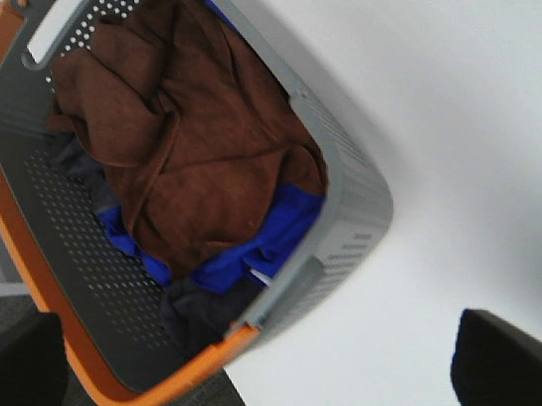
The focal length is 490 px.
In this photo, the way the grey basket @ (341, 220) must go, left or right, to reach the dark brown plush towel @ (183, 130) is left.
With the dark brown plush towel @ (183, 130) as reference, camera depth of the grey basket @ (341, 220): closer.
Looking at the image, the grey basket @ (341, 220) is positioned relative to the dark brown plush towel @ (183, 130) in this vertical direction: down.
